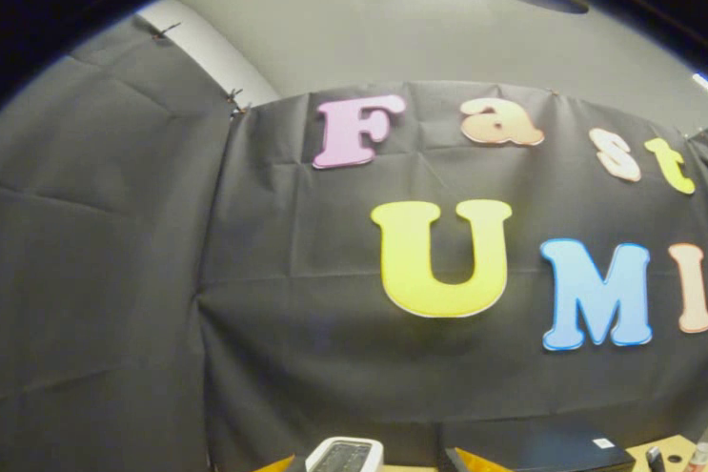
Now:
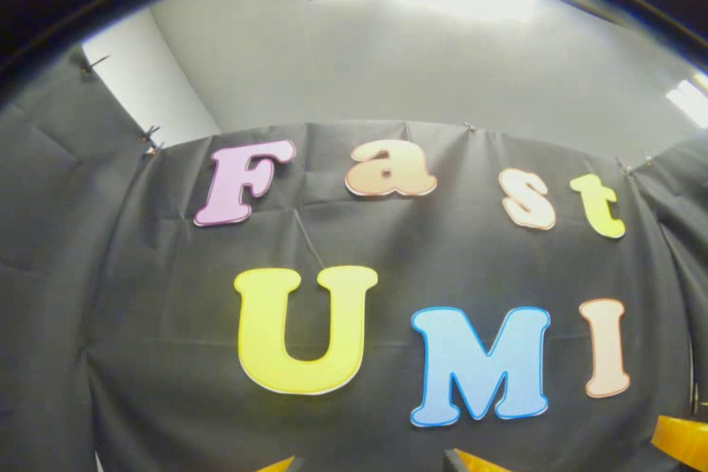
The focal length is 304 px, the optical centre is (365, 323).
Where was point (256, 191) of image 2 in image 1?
[376, 137]
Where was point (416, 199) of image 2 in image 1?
[529, 148]
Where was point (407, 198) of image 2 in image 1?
[521, 147]
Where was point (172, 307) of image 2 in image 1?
[300, 243]
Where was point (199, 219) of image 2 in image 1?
[319, 163]
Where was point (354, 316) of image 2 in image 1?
[495, 242]
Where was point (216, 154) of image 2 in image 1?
[322, 107]
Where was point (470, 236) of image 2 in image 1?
[576, 182]
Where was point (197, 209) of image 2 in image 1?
[314, 154]
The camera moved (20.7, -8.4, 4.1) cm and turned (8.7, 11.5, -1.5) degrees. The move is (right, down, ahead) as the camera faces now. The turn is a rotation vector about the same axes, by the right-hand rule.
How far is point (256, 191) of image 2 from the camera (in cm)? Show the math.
Same point in image 1: (376, 137)
Lens distortion: too large to triangulate
Depth ≈ 81.2 cm
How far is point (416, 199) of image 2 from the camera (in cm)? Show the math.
Same point in image 1: (529, 148)
Lens distortion: too large to triangulate
Depth ≈ 79.6 cm
